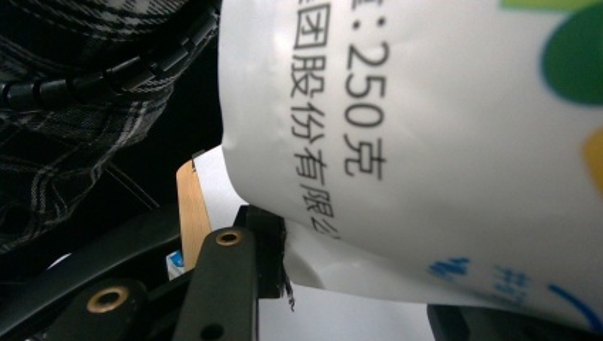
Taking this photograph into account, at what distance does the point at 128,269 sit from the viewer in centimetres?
38.3

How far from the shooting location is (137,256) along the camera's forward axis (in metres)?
0.38

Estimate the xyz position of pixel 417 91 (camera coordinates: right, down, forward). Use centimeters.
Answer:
(1.7, -1.2, 4.6)

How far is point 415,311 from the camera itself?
177mm

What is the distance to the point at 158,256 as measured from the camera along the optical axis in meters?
0.39

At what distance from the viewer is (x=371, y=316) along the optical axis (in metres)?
0.18

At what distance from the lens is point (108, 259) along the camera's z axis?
0.39 m

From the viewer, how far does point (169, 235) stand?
386 mm

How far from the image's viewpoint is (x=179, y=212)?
40.9cm

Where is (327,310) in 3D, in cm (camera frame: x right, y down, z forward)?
(1.7, 8.8, 19.4)

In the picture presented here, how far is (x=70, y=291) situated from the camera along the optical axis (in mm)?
377
